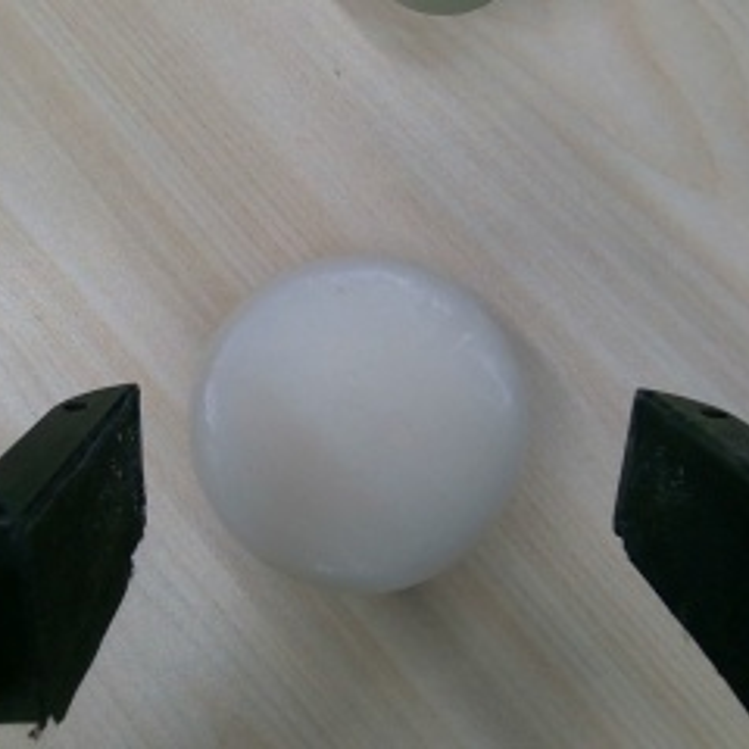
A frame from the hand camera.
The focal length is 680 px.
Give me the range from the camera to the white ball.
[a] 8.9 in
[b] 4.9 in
b
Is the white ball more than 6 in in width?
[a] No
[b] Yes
a
